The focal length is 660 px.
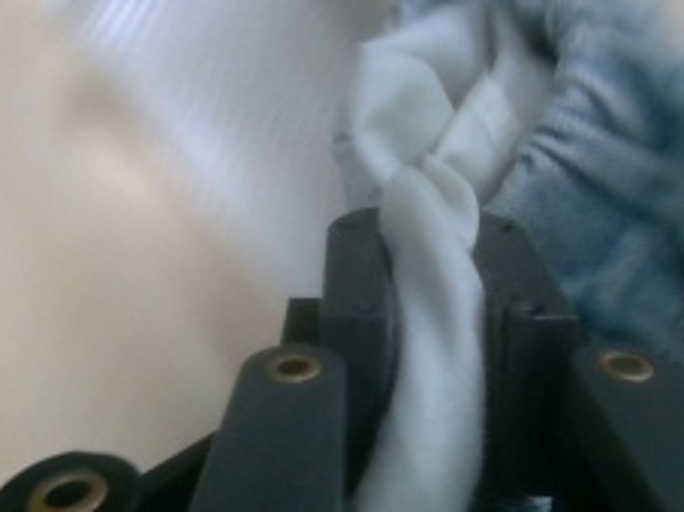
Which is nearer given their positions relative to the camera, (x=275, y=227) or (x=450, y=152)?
(x=450, y=152)

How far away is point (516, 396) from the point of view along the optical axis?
2.99 inches

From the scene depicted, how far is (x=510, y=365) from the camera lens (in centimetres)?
7.5

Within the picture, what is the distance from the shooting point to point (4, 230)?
158 mm

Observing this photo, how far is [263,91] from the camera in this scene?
0.177m

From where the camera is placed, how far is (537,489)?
0.255 ft

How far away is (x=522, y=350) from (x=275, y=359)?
0.028m

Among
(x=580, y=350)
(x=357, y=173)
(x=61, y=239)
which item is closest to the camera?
(x=580, y=350)

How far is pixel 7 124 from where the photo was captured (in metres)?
0.167

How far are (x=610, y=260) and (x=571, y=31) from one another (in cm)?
4.7

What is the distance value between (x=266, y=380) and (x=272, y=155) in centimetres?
11.2

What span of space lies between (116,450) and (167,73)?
0.310 ft

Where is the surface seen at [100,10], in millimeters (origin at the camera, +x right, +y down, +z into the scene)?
(-66, -67, 176)

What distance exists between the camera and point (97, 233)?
0.161 metres

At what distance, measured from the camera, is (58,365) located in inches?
5.89

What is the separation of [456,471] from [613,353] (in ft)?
0.070

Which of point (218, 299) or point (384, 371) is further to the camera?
point (218, 299)

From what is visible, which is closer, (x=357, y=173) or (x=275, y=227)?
(x=357, y=173)

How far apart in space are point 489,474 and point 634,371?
2.1 cm

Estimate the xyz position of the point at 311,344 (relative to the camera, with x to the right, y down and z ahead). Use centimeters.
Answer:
(-0.3, 1.0, 7.3)

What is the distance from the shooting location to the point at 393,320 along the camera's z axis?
8.0 cm

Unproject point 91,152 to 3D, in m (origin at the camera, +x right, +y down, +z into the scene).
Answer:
(-0.064, -0.027, 0.167)

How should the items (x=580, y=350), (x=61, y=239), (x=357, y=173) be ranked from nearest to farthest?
(x=580, y=350) → (x=357, y=173) → (x=61, y=239)
